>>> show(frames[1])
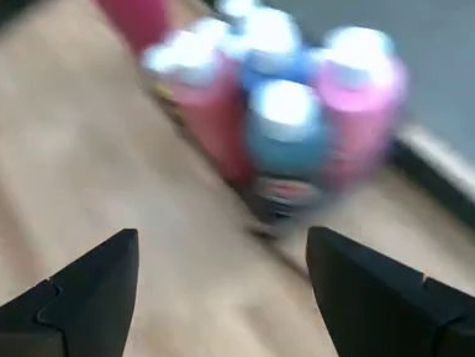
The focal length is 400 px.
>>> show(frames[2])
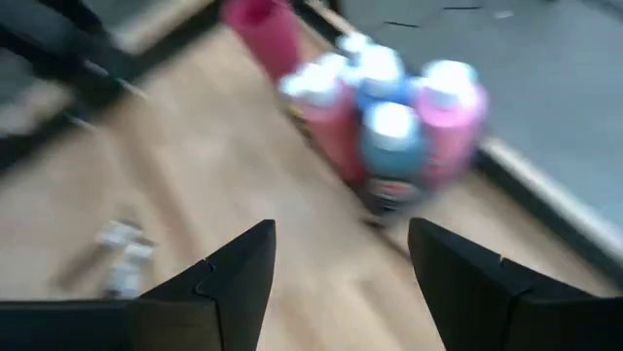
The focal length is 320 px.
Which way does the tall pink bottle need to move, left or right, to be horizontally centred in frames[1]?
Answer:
left
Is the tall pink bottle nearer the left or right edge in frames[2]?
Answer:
right
